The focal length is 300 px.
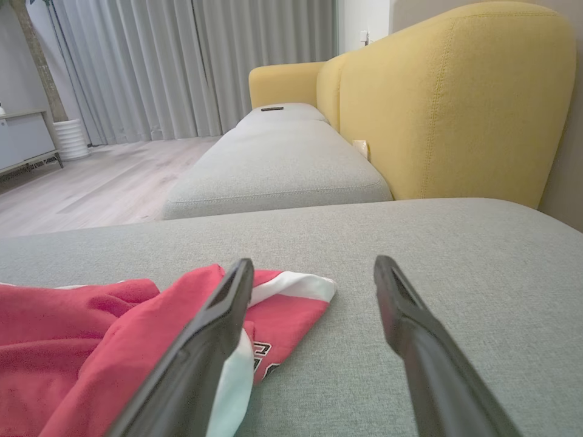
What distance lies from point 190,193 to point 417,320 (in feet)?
2.306

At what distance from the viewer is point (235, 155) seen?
929 millimetres

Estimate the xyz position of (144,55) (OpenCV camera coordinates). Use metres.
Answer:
(-1.635, -1.812, 3.527)

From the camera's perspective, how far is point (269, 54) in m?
3.565

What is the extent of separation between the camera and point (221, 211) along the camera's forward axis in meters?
0.698

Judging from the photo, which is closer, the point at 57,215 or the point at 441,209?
the point at 441,209

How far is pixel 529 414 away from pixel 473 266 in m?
0.158

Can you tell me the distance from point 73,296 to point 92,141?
4499 mm

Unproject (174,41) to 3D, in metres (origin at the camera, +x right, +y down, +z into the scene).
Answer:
(-1.280, -1.943, 3.481)

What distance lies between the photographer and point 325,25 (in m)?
3.460

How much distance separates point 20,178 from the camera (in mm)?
2645

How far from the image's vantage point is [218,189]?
715 mm

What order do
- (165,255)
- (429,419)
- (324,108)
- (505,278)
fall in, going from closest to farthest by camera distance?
(429,419), (505,278), (165,255), (324,108)

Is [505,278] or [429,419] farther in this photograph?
[505,278]

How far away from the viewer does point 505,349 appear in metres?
0.204

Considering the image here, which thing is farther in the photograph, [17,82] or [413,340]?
[17,82]

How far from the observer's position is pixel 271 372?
20.5 centimetres

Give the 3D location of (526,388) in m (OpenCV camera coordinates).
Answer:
(0.156, 0.112, 0.177)

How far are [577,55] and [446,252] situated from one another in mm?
580

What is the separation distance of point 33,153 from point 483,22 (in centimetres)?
319.1

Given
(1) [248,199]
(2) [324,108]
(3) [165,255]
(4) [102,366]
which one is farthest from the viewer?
(2) [324,108]

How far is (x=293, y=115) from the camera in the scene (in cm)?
181.9

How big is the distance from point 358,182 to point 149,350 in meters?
0.623
